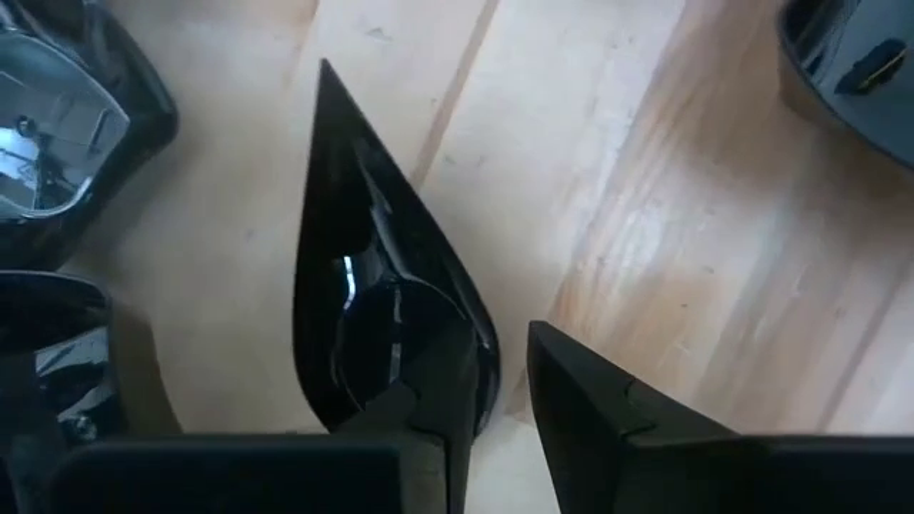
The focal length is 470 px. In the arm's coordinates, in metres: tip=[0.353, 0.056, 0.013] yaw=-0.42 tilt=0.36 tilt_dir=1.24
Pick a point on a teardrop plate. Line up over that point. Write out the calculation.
Teardrop plate: at (380, 321)
Where the gripper would land: (499, 328)
Offset right in the image ≈ -0.028 m
Offset up in the image ≈ 0.004 m
Image right, in the arm's axes = (cos(yaw), sin(yaw)) = (cos(-0.42), sin(-0.42)) = (0.913, -0.408)
Image up, in the arm's axes = (-sin(yaw), cos(yaw)) = (0.408, 0.913)
Move = offset right * image right + offset up * image up = -0.028 * (0.913, -0.408) + 0.004 * (0.408, 0.913) = (-0.024, 0.015) m
Target = tip + move = (0.353, 0.056) + (-0.024, 0.015) = (0.329, 0.071) m
Length of the move = sqrt((-0.024)^2 + 0.015^2) = 0.028 m
Already lined up (within 0.02 m)? 0.028 >= 0.02, so no
